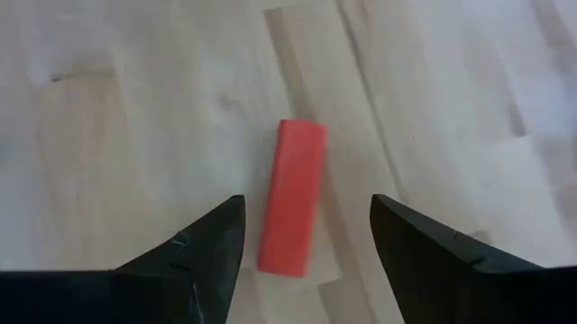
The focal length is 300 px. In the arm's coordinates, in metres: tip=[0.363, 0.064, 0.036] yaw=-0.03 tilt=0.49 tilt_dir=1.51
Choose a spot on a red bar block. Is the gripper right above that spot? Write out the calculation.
Red bar block: pixel (293, 198)
Going straight down, the gripper lands at: (307, 207)
Error right in the image ≈ -0.006 m
Error up in the image ≈ 0.004 m
Image right, in the arm's axes = (cos(yaw), sin(yaw)) = (cos(-0.03), sin(-0.03)) = (1.000, -0.030)
Image up, in the arm's axes = (-sin(yaw), cos(yaw)) = (0.030, 1.000)
Move = error right * image right + error up * image up = -0.006 * (1.000, -0.030) + 0.004 * (0.030, 1.000) = (-0.006, 0.004) m
Target = tip + move = (0.363, 0.064) + (-0.006, 0.004) = (0.357, 0.068) m
Distance to move = sqrt((-0.006)^2 + 0.004^2) = 0.007 m
Lined up (within 0.02 m)? 0.007 < 0.02, so yes
